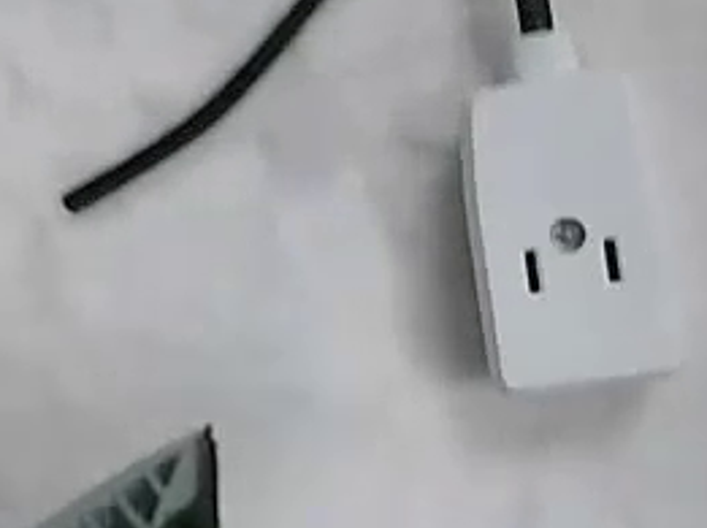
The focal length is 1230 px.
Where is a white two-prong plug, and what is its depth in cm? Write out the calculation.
Position in the image: (575, 299)
Endpoints: (532, 36), (590, 380)
Size in pixels = √((590 − 532)² + (380 − 36)²) = 349 px
Physical size ≈ 5.3 cm
Depth = focal length × physical size / size in pixels = 1230 × 5.3 / 349 = 18.7 cm
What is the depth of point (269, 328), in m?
0.201
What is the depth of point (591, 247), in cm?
18.4
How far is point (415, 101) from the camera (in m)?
0.194
